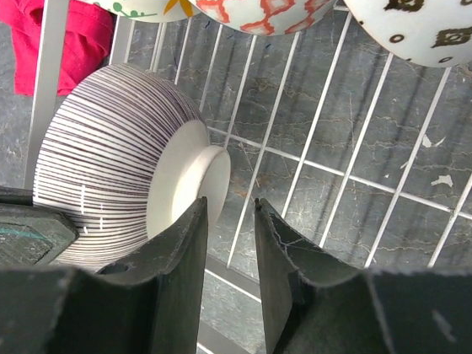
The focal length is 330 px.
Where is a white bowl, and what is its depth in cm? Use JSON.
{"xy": [128, 158], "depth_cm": 13.7}
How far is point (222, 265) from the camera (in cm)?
27.9
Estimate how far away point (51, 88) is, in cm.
20.5
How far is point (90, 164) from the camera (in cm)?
13.2
